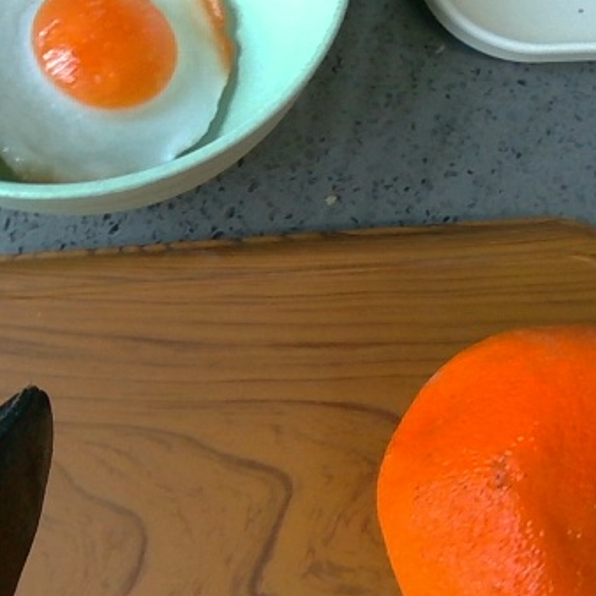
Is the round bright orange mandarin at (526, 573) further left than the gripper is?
No
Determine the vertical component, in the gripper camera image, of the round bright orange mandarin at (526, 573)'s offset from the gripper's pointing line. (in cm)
About 2.9 cm down.
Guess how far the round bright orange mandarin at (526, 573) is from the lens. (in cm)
It's roughly 11.1 cm from the lens.
